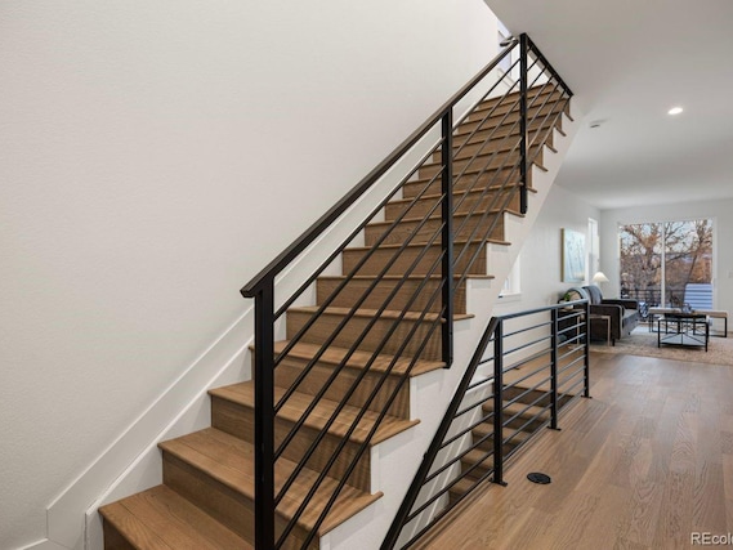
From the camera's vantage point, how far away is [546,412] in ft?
11.8

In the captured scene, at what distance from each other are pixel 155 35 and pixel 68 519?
6.85 feet

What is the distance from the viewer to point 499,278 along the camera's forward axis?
2227 mm

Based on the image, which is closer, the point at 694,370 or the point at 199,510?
the point at 199,510

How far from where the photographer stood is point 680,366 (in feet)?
17.6

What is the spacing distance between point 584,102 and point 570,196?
483 centimetres

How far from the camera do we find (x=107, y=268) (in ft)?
5.64

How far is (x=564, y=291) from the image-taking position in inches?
291

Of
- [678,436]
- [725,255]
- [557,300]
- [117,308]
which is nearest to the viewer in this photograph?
[117,308]

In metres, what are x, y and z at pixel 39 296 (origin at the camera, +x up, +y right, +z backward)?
(-0.08, -1.26, -1.54)

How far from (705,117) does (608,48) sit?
7.33ft

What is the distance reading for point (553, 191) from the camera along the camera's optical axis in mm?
7188

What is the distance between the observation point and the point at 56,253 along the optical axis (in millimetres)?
1576

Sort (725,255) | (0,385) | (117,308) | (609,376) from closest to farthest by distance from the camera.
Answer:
1. (0,385)
2. (117,308)
3. (609,376)
4. (725,255)

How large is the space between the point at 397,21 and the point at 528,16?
1.08m

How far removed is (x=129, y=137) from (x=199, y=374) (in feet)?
3.78

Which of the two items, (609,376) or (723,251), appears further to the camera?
(723,251)

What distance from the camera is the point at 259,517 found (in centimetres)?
108

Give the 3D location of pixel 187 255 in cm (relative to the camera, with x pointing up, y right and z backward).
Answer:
(10, -88, -198)

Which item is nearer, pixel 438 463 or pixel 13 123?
pixel 13 123

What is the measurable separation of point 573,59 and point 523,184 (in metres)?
1.32

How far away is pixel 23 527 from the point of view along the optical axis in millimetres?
1496

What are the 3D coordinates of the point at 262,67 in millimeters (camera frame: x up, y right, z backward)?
(1172, -590, -2278)
